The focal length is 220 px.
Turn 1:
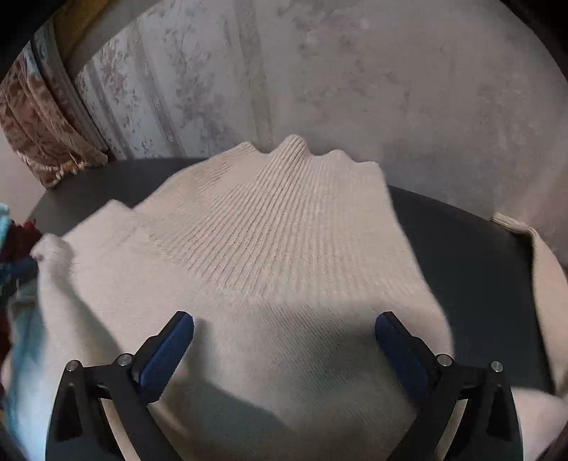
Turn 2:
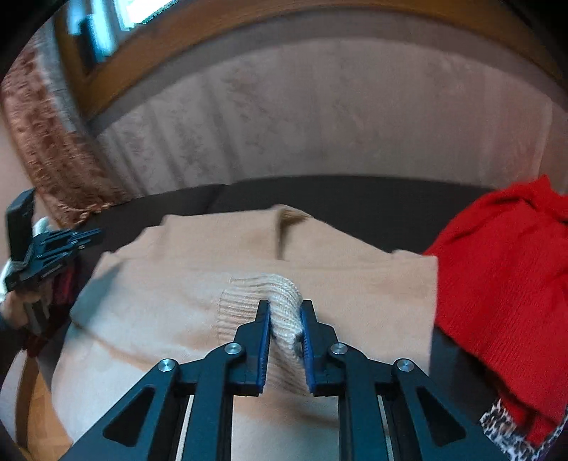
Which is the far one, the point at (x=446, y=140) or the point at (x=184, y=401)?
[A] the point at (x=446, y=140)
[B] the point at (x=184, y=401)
[A]
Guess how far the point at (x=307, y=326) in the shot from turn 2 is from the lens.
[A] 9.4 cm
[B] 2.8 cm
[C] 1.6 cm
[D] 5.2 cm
[A]
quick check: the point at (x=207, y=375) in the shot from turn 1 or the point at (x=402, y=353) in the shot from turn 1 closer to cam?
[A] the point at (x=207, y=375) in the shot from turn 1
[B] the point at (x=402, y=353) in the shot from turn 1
[B]
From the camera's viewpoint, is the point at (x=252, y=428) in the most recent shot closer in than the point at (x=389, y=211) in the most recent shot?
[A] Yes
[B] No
[A]
